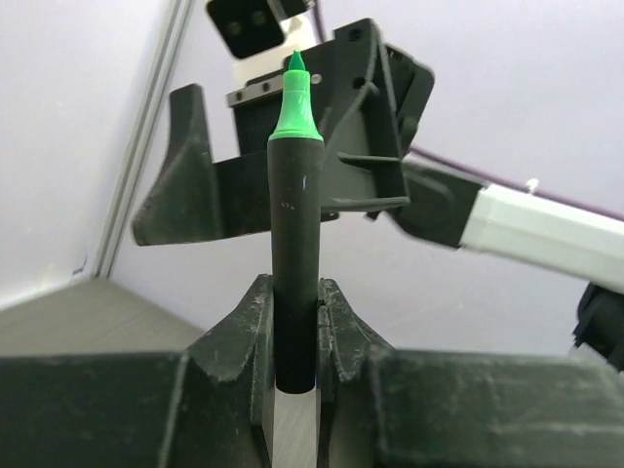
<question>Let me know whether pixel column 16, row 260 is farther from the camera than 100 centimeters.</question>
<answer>nope</answer>
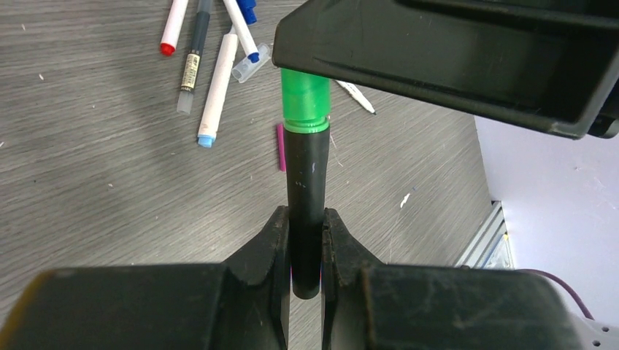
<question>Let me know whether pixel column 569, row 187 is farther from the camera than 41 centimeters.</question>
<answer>yep</answer>
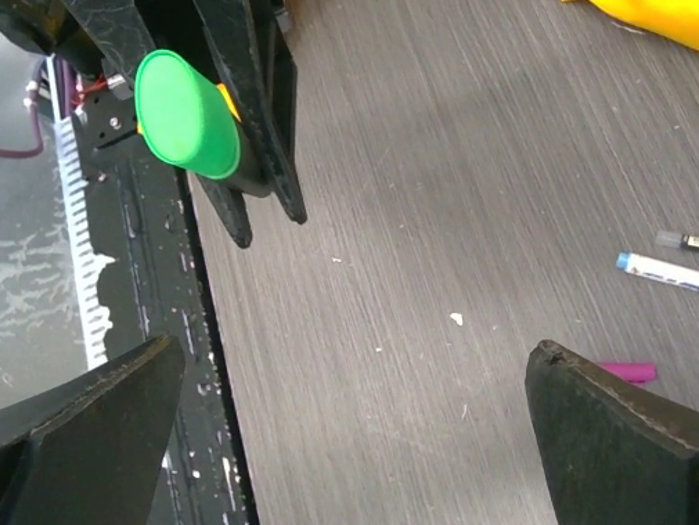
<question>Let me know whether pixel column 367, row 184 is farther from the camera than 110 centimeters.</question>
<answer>nope</answer>
